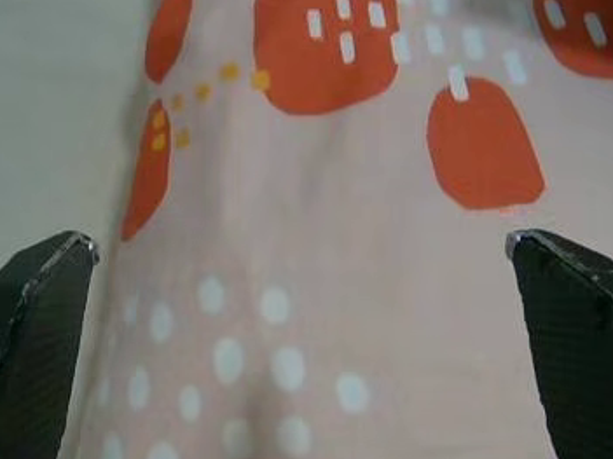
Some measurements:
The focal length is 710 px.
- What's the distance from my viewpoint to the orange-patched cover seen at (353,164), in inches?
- 10.6 in
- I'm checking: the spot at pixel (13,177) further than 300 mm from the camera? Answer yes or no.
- Yes
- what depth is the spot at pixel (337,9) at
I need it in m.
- 0.308 m
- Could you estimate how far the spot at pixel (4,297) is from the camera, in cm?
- 8.1 cm
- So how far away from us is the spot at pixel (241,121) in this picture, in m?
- 0.290 m
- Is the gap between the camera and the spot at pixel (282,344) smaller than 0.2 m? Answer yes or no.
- No
